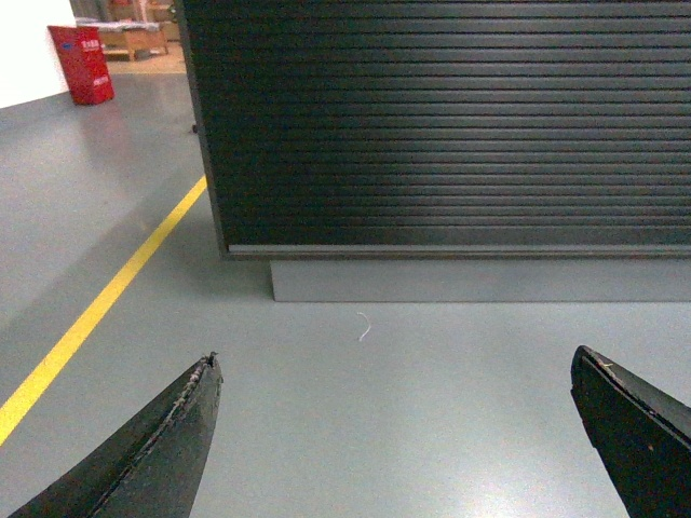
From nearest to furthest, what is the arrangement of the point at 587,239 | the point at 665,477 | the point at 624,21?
the point at 665,477 < the point at 624,21 < the point at 587,239

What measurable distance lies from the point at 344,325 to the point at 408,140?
16.72 inches

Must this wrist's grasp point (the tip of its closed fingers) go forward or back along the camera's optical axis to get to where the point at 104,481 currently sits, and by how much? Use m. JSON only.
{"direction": "back", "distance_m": 0.035}

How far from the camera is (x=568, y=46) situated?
74.8cm

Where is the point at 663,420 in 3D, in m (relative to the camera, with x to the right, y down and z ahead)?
(0.053, 0.026, 0.074)

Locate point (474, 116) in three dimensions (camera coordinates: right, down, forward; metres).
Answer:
(0.224, -0.284, 0.808)

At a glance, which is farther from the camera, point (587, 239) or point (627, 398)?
point (587, 239)

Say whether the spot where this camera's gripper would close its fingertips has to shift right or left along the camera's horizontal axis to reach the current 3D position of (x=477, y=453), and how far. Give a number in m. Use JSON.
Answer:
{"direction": "right", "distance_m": 0.195}

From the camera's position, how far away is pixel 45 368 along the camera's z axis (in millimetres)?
901

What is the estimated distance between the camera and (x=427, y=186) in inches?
34.17

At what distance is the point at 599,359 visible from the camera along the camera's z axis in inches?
3.59

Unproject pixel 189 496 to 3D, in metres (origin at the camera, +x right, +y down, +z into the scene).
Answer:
(-0.033, 0.047, 0.088)

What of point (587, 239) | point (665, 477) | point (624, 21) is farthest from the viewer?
point (587, 239)

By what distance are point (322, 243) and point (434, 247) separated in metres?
0.242

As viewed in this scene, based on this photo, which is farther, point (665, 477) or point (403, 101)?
point (403, 101)

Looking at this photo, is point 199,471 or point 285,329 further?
point 285,329

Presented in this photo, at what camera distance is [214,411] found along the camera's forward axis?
100 mm

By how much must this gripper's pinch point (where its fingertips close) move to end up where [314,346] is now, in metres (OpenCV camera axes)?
(-0.094, 0.147, 0.834)

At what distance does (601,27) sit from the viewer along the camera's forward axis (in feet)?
2.405

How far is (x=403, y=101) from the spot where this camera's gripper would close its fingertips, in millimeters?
774

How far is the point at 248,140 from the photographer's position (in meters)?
0.828

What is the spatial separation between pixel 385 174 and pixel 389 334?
1.134 feet

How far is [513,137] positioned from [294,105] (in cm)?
41.8

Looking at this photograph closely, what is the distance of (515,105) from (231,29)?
52.1cm

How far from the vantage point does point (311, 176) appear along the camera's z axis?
85.9 centimetres

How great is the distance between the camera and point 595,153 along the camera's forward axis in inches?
32.94
